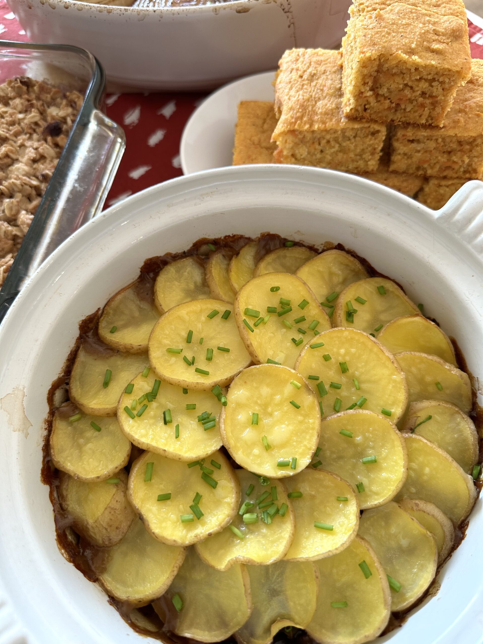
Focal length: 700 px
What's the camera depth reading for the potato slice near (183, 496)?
32.9 centimetres

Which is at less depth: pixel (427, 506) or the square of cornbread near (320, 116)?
pixel (427, 506)

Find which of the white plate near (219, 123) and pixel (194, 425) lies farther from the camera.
the white plate near (219, 123)

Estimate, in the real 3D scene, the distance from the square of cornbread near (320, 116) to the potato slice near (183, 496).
23.1 centimetres

